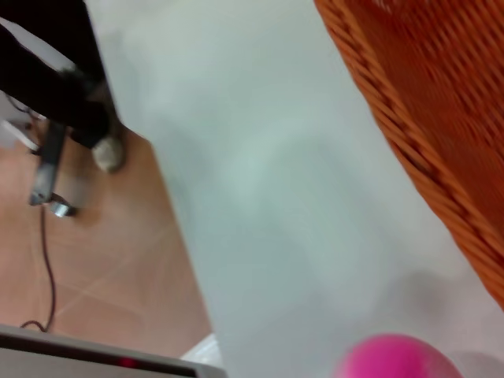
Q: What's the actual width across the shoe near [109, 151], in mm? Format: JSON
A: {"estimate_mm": 126}
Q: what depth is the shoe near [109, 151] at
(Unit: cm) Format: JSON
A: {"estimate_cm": 185.7}
